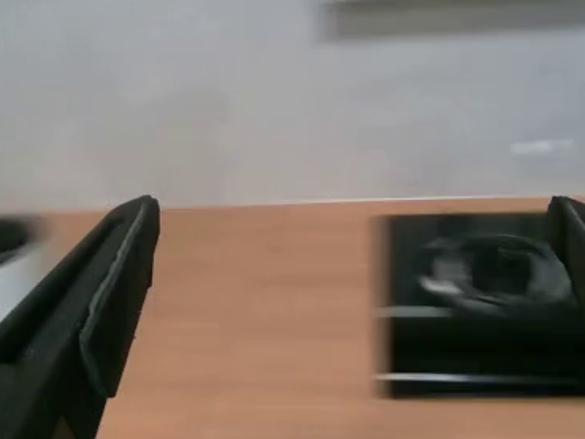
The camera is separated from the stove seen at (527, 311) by 24.1 inches.
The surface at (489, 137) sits 35.1 inches from the camera.
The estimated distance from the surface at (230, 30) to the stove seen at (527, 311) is 24.3 inches.
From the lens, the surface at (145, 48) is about 34.3 inches away.
